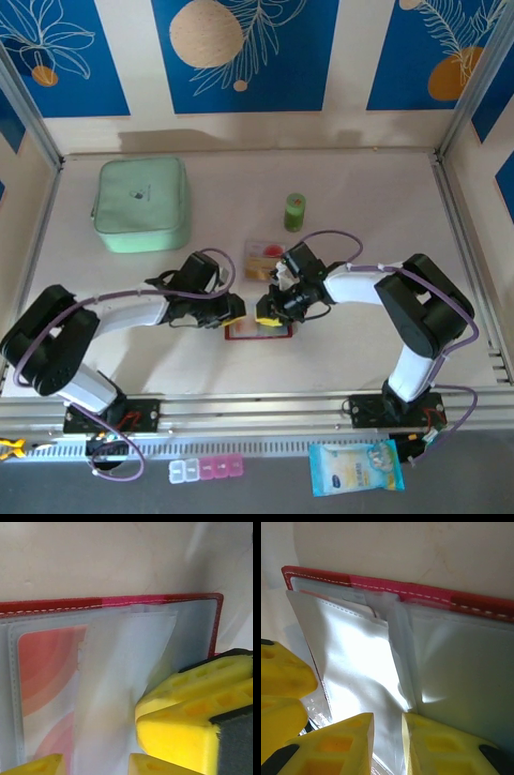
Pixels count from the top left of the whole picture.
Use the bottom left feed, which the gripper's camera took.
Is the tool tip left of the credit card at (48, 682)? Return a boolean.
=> false
